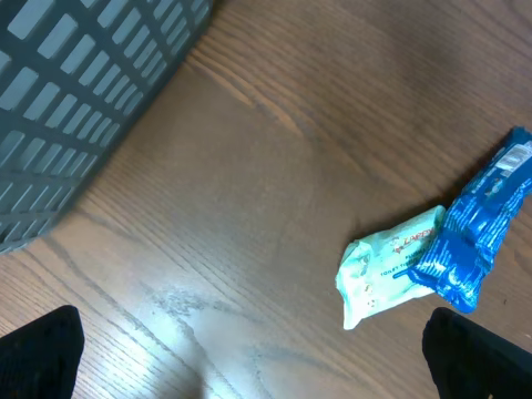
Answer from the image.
the pale green packet left-right relation to gripper ... Right.
the pale green packet along-axis offset from the gripper tips ... 205 mm.
